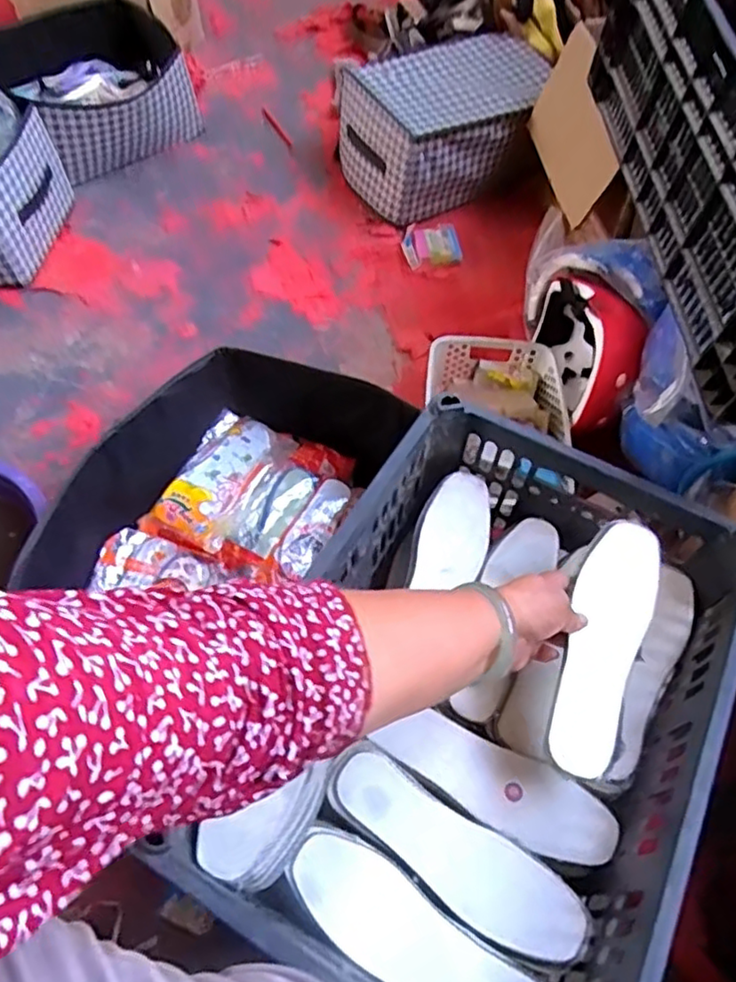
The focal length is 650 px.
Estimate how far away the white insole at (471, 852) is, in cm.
53.0
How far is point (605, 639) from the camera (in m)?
0.55
